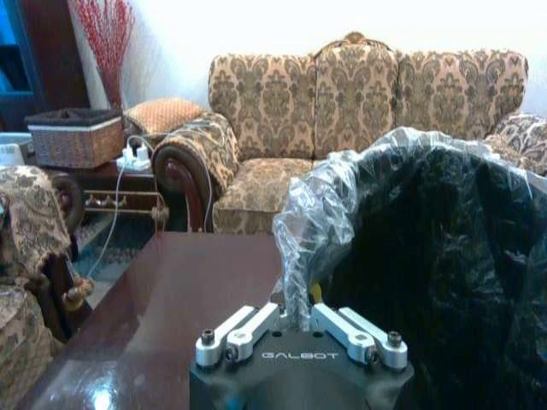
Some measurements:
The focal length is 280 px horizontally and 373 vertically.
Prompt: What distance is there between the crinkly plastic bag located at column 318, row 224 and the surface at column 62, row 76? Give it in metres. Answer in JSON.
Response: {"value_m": 2.62}

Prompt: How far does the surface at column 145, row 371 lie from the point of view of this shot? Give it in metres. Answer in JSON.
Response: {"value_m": 0.63}

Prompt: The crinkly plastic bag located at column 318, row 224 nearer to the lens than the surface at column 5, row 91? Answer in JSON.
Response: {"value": true}

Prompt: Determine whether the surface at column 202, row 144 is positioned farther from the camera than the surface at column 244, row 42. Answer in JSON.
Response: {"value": false}

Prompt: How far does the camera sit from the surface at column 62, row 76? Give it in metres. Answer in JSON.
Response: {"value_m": 2.10}

